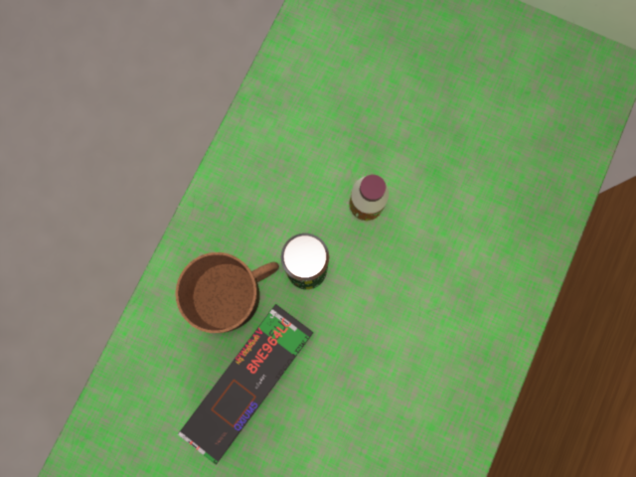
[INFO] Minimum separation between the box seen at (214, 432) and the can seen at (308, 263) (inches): 1.3
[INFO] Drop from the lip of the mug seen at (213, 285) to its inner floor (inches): 2.8
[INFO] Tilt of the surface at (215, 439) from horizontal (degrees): 0
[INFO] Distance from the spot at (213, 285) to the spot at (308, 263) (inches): 7.1
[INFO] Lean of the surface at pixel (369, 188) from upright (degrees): 90
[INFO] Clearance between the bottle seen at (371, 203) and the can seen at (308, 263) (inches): 2.6
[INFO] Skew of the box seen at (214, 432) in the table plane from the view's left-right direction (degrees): 53
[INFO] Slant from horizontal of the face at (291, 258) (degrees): 0
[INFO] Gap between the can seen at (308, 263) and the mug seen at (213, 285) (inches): 0.3
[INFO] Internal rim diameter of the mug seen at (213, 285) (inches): 3.5
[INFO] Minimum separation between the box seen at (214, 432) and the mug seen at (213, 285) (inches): 0.7
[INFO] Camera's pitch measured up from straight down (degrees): 9
